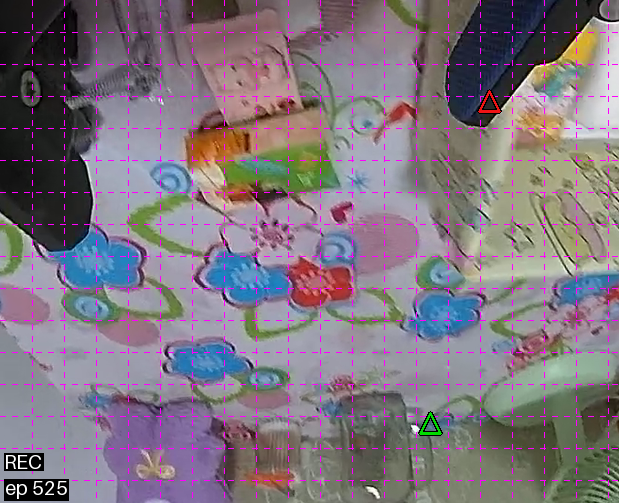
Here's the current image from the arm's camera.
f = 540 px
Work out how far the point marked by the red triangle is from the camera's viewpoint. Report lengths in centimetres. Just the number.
10.4

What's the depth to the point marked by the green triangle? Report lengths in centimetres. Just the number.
67.0

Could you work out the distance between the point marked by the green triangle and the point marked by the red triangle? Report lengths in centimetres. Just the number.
63.1

